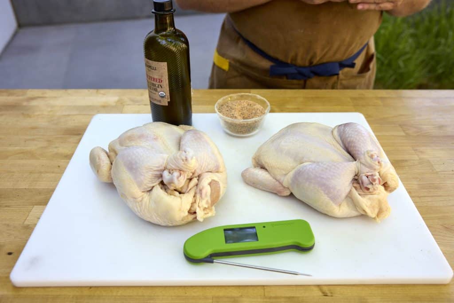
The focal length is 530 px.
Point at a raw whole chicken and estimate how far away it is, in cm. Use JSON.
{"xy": [326, 169], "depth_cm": 66.6}
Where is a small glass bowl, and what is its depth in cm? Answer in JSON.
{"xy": [242, 123], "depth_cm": 80.5}
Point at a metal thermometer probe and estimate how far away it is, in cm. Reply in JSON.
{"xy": [261, 268], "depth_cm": 62.4}
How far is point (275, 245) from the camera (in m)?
0.636
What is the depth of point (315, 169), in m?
0.670
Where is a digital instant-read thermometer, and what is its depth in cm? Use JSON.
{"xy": [249, 242], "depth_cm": 63.7}
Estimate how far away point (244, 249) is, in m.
0.634
